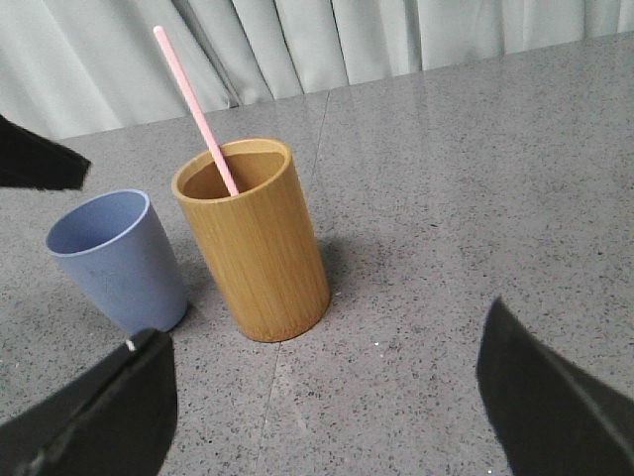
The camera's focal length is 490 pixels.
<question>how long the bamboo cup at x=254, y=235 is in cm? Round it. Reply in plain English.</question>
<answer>Around 15 cm long.</answer>
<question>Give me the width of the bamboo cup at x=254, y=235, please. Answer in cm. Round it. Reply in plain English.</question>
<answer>Roughly 8 cm.</answer>
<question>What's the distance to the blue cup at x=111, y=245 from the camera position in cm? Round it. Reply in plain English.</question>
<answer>33 cm from the camera.</answer>
